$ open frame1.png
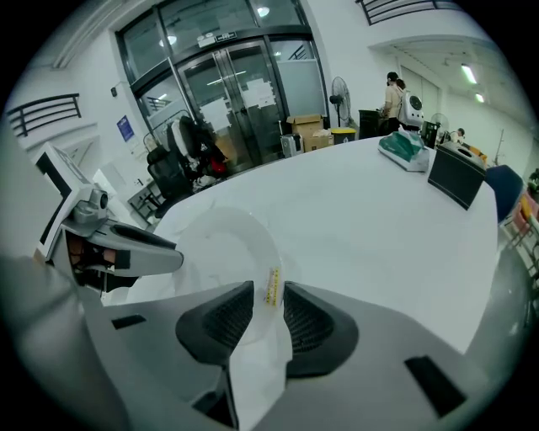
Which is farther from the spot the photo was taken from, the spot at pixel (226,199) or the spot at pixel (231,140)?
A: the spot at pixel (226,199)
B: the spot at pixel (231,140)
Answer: B
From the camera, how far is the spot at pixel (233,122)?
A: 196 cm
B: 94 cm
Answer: A
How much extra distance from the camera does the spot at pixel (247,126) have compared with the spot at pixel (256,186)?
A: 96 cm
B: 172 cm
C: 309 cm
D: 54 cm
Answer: B
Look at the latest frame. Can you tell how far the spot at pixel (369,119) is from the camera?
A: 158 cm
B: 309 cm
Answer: A
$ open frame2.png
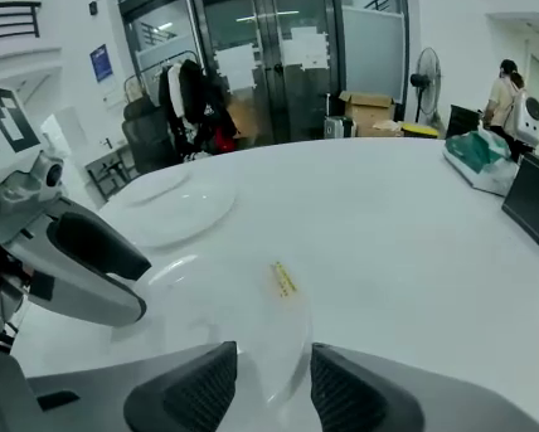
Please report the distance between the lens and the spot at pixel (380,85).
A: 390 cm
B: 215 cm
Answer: B
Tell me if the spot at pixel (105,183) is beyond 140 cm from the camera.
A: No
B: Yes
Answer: B
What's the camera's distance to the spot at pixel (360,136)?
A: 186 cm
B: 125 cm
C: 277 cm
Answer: A
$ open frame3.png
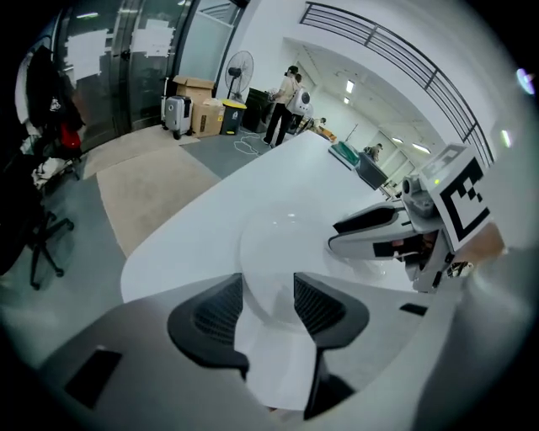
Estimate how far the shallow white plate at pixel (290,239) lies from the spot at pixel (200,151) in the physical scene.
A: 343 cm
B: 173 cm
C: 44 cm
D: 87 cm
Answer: B
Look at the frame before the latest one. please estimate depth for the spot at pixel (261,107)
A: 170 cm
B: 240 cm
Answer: B
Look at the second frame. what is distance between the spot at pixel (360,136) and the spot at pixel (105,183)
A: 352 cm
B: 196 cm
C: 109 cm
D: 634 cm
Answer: A
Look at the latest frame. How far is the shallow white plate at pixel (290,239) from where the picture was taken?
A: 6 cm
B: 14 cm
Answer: B
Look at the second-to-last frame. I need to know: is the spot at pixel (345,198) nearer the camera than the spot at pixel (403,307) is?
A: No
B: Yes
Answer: A
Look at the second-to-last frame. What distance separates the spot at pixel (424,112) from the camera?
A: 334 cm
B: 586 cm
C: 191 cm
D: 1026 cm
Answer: C
